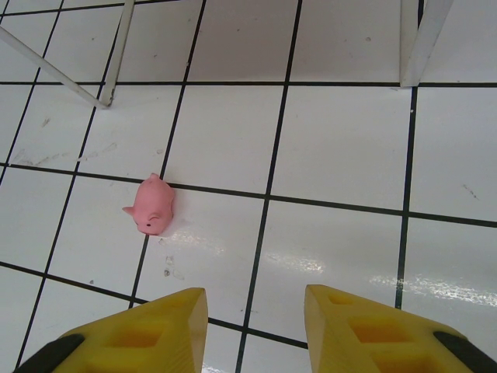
### How far does the arm still need to advance before the fingertips are even with the small pink plastic pig? Give it in cm. Digits only.
14.0

### Say whether the arm needs to shift left or right to align with the small pink plastic pig.
left

